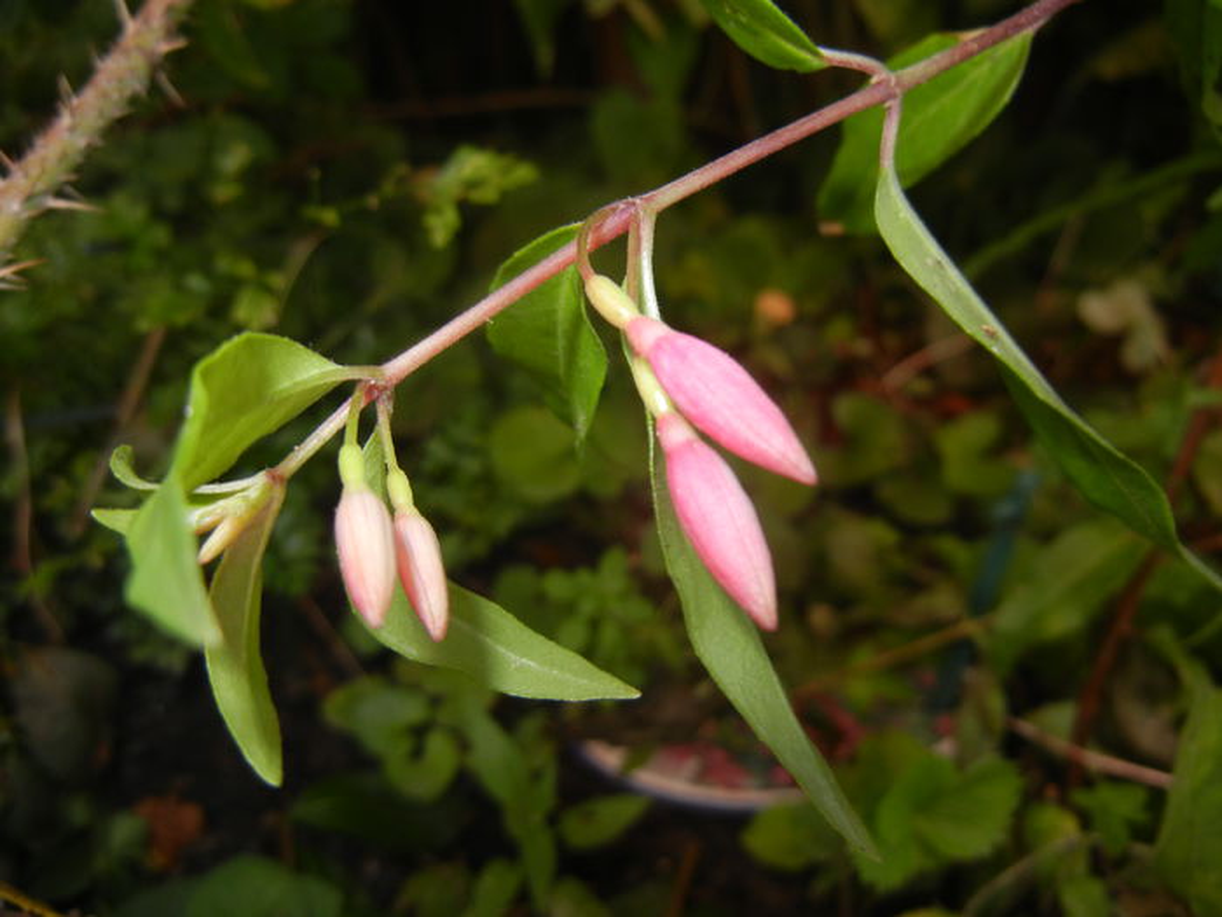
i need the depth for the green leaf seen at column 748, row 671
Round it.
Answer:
About 12 cm.
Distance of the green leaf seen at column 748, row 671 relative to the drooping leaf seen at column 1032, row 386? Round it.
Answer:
approx 3 cm
